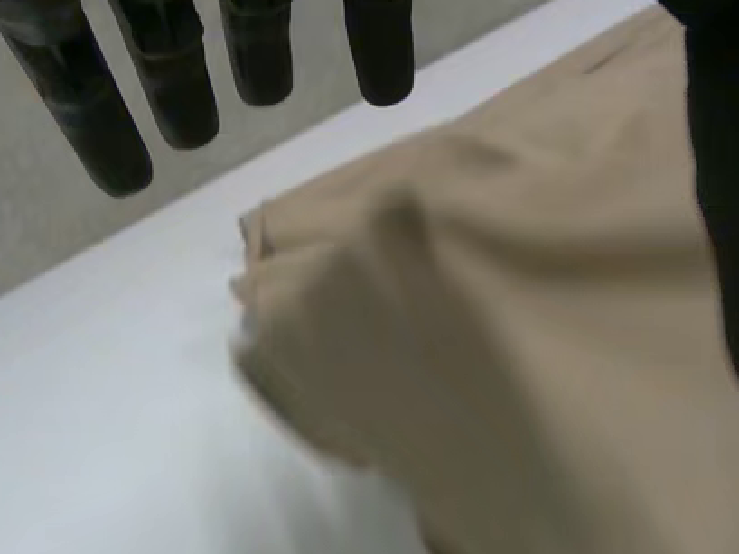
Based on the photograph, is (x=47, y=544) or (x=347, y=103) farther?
(x=347, y=103)

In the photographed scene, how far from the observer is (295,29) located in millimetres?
687

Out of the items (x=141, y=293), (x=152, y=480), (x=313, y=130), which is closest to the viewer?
(x=152, y=480)

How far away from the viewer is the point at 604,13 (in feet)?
2.231

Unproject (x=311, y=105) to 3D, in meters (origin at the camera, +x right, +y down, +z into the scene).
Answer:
(-0.056, -0.167, 0.716)

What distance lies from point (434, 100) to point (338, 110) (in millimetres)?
110

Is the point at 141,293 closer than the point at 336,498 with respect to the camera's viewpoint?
No

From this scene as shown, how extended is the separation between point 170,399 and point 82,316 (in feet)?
0.634

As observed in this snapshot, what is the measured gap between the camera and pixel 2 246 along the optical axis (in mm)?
662

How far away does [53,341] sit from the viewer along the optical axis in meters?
0.531

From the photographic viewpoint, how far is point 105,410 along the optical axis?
1.349 feet

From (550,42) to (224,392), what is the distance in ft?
1.552

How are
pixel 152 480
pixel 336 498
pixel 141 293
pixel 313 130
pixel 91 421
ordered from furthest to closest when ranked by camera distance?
pixel 313 130 > pixel 141 293 > pixel 91 421 > pixel 152 480 > pixel 336 498

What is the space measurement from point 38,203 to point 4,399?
0.790 feet

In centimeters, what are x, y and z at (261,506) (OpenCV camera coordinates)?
(-4.6, 9.7, 29.4)

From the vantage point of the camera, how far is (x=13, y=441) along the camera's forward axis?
1.396 ft

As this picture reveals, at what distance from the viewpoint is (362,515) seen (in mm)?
267

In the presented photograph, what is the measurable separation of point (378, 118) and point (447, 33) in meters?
0.138

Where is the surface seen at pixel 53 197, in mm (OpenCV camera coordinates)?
(-288, -71, 664)

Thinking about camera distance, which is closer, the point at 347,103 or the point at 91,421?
the point at 91,421

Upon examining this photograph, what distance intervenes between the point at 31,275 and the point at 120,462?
381 mm

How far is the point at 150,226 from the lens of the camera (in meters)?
0.665

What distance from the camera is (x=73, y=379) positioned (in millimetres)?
463
